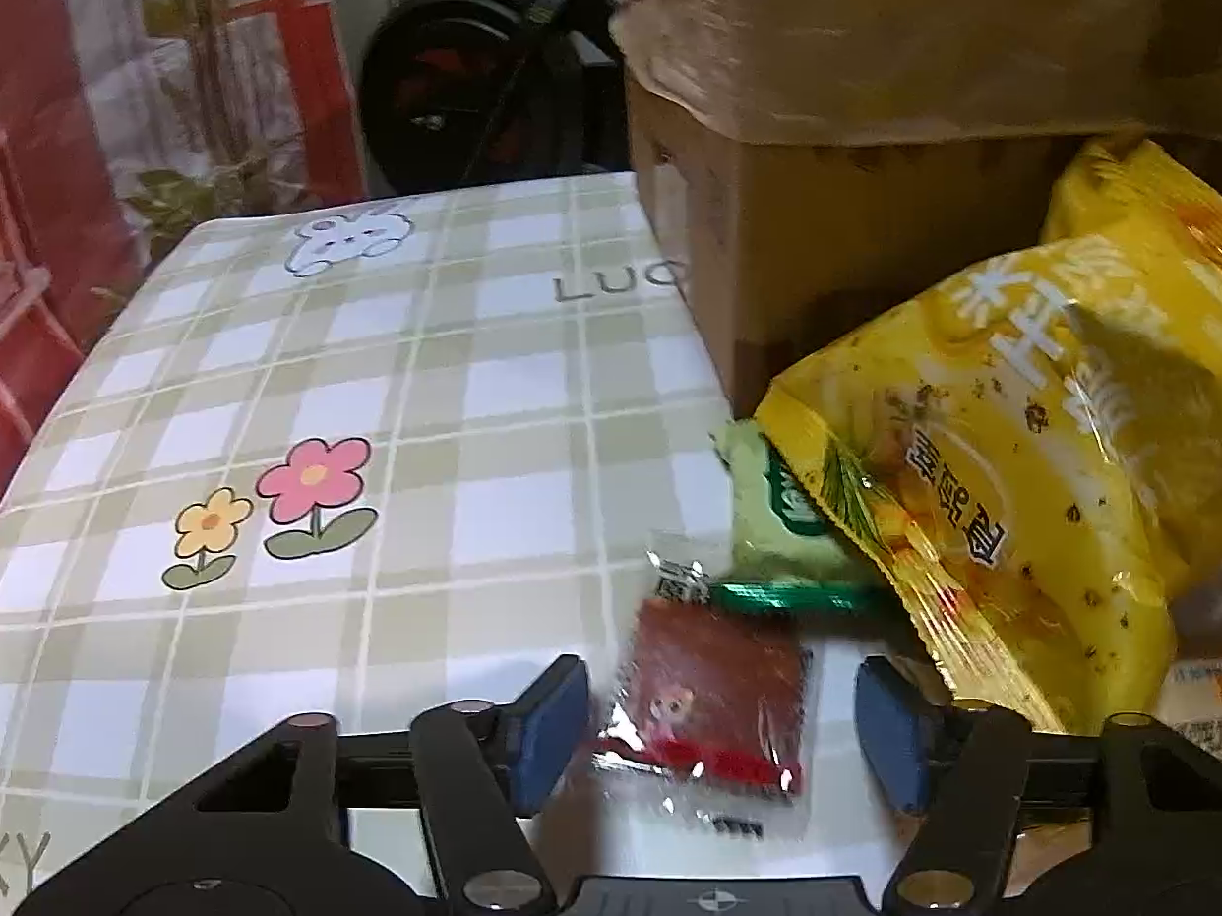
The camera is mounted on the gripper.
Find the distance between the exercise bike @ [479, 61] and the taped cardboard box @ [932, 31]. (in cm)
113.8 cm
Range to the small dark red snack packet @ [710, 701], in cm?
15.9 cm
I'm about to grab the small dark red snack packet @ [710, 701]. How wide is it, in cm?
4.2 cm
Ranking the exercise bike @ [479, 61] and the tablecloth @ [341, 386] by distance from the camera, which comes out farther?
the exercise bike
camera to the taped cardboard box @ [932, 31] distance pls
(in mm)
137 mm
